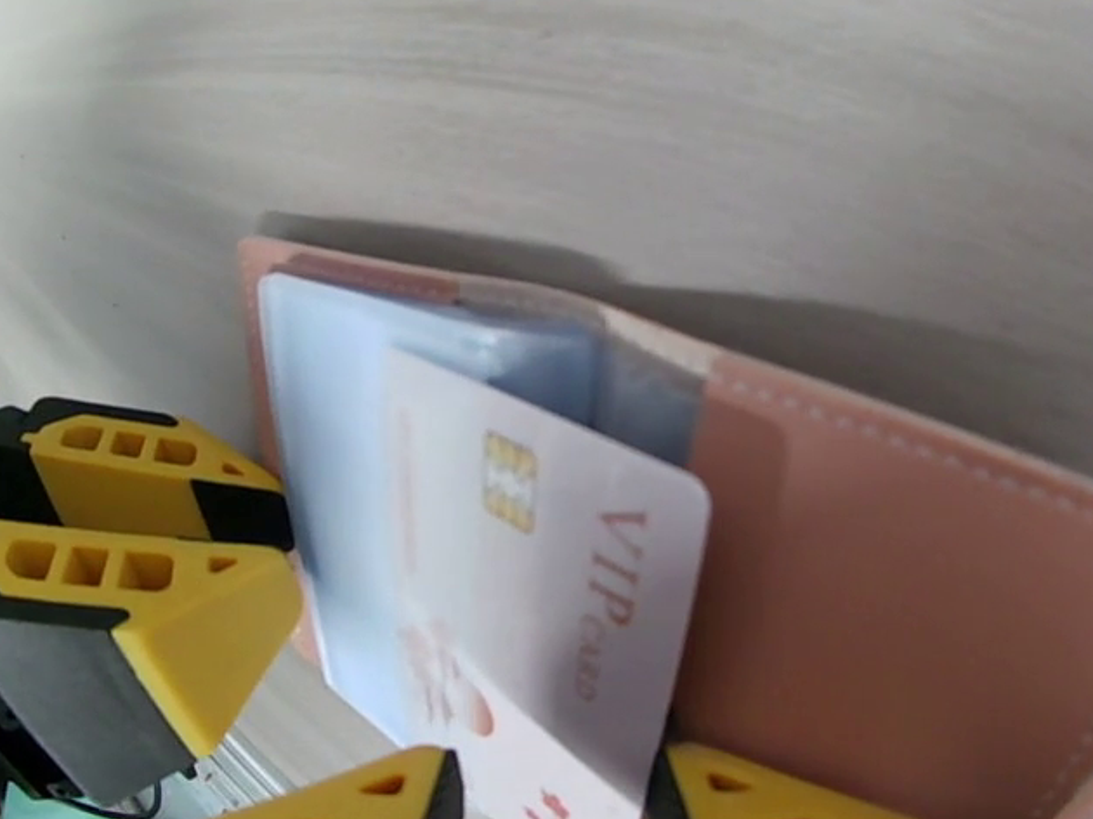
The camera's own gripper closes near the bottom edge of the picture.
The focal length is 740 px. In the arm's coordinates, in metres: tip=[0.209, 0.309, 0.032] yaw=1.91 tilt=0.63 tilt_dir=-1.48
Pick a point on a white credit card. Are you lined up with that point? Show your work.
White credit card: pixel (571, 611)
Where the gripper would land if lowered vertically: (597, 768)
Offset right in the image ≈ -0.005 m
Offset up in the image ≈ 0.025 m
Image right, in the arm's axes = (cos(yaw), sin(yaw)) = (cos(1.91), sin(1.91)) = (-0.333, 0.943)
Image up, in the arm's axes = (-sin(yaw), cos(yaw)) = (-0.943, -0.333)
Move = offset right × image right + offset up × image up = -0.005 × (-0.333, 0.943) + 0.025 × (-0.943, -0.333) = (-0.022, -0.013) m
Goal = tip + move = (0.209, 0.309) + (-0.022, -0.013) = (0.187, 0.296) m
Distance to move = √((-0.022)² + (-0.013)²) = 0.026 m
Lined up (within 0.02 m)? 0.026 ≥ 0.02, so no
